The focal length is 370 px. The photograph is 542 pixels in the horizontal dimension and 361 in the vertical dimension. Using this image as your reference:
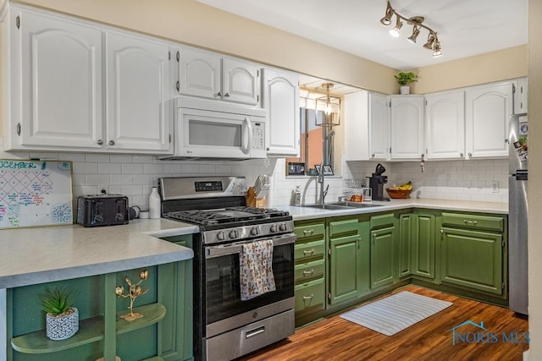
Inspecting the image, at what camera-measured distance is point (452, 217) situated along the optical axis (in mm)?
3791

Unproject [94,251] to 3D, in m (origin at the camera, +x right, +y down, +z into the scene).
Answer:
(-0.81, 0.33, 1.73)

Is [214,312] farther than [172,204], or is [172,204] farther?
[172,204]

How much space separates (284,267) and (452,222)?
200cm

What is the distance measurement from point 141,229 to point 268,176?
62.8 inches

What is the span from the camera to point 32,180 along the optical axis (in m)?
2.42

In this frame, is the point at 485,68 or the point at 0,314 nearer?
the point at 0,314

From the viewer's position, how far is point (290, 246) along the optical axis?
2875 millimetres

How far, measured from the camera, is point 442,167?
4.63 meters

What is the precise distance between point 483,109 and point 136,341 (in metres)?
3.95

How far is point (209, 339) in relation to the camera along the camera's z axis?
2383 millimetres

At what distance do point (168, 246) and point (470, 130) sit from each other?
11.9 feet

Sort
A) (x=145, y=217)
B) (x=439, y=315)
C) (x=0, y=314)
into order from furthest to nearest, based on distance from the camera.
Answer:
(x=439, y=315) > (x=145, y=217) > (x=0, y=314)

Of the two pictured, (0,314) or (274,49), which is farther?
(274,49)

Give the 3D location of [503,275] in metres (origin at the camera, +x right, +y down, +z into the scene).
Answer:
(2.17, 0.88, 3.49)

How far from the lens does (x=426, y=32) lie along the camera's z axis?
354cm

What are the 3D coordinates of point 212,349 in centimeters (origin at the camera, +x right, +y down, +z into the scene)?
(-38, 108, 239)

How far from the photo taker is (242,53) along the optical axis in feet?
10.4

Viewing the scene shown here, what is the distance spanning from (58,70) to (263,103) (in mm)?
1560

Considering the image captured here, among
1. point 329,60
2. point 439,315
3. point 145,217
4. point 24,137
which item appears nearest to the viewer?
point 24,137

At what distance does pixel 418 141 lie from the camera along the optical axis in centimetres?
452

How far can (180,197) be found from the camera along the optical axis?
9.77 feet

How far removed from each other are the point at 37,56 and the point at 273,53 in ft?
6.22
